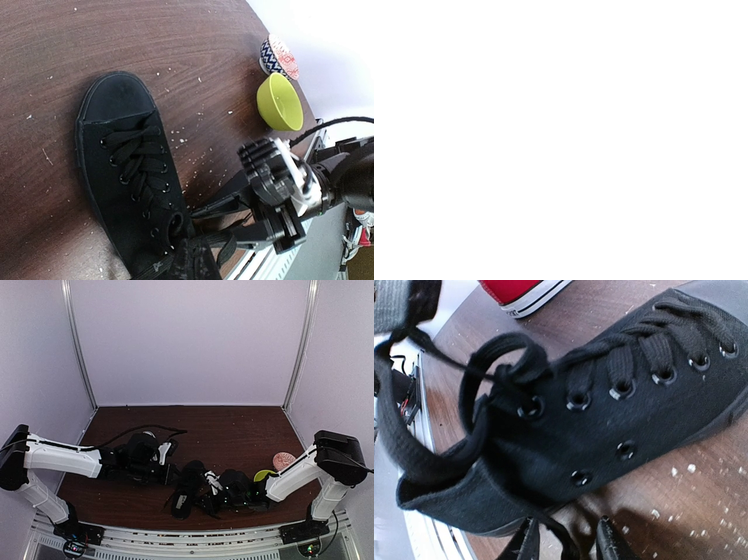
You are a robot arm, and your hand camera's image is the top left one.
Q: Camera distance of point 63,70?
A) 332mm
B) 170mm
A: B
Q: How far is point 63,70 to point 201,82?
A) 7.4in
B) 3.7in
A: A
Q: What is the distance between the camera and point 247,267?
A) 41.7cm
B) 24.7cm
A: B
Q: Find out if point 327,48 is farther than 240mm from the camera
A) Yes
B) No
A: A
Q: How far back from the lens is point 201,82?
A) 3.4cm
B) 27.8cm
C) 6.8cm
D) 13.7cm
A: B
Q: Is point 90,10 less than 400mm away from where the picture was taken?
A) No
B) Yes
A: B
